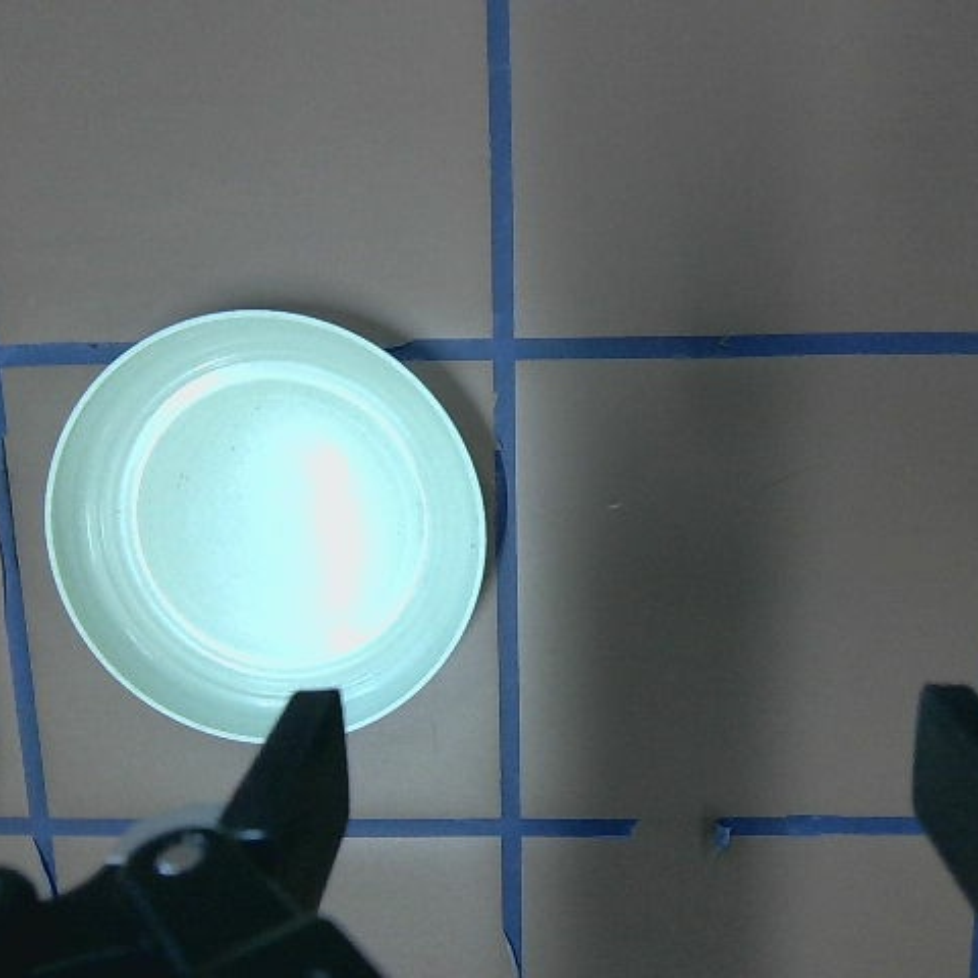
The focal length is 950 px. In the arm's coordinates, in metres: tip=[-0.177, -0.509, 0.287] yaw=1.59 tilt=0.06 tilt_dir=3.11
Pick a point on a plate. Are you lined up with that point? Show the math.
Plate: at (265, 508)
Where the gripper would land: (598, 476)
Offset right in the picture ≈ -0.153 m
Offset up in the picture ≈ -0.012 m
Picture right, in the arm's axes = (cos(yaw), sin(yaw)) = (cos(1.59), sin(1.59)) = (-0.019, 1.000)
Picture up, in the arm's axes = (-sin(yaw), cos(yaw)) = (-1.000, -0.019)
Move = offset right × picture right + offset up × picture up = -0.153 × (-0.019, 1.000) + (-0.012) × (-1.000, -0.019) = (0.015, -0.153) m
New position = tip + move = (-0.177, -0.509) + (0.015, -0.153) = (-0.162, -0.662) m
Distance to move = √(0.015² + (-0.153)²) = 0.154 m
Lined up (within 0.02 m)? 0.154 ≥ 0.02, so no
